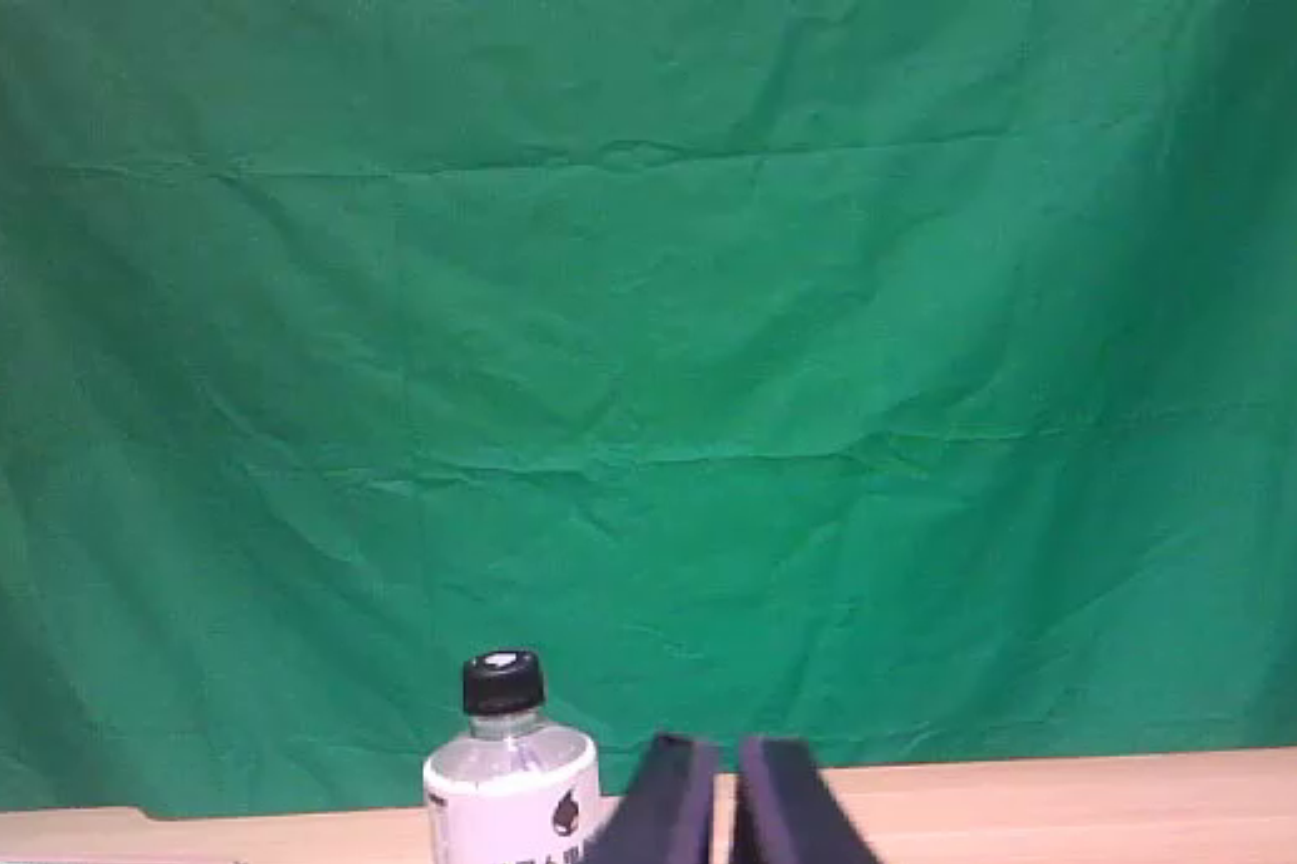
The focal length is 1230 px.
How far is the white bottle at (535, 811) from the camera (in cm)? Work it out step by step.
Physical span ≈ 6.3 cm
Endpoints: (429, 825), (601, 803)
Span in the image = √((601 − 429)² + (825 − 803)²) = 173 px
Distance = focal length × physical span / span in the image = 1230 × 6.3 / 173 = 44.8 cm
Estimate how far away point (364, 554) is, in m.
1.147
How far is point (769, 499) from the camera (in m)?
1.096
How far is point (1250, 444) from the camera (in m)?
1.043
